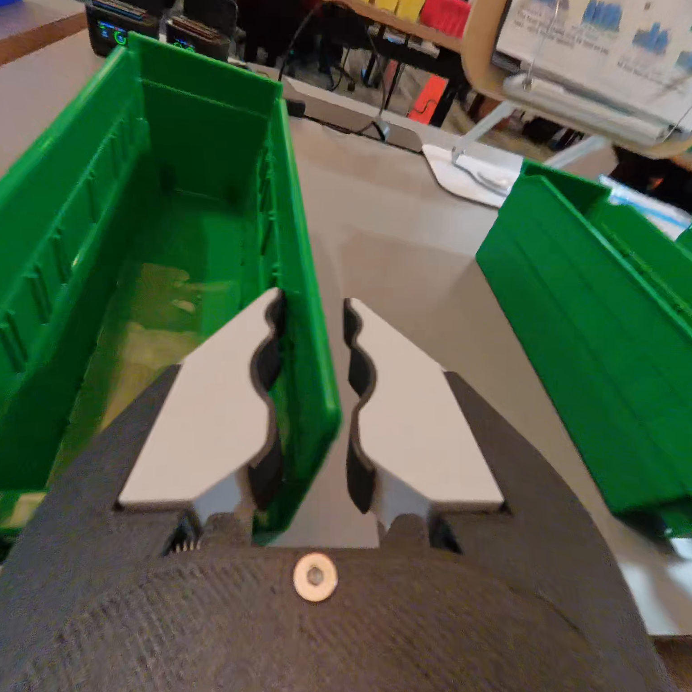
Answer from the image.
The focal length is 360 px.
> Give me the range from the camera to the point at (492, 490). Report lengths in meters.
Relative to the camera, the point at (492, 490) sits at a depth of 0.07 meters.
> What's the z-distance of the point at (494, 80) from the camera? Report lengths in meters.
Measured from the camera, the point at (494, 80) is 0.40 meters away.
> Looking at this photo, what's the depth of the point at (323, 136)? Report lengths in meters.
The camera is separated from the point at (323, 136) by 0.49 meters.
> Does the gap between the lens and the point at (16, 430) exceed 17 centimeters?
Nope
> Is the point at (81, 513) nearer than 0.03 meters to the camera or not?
Nope
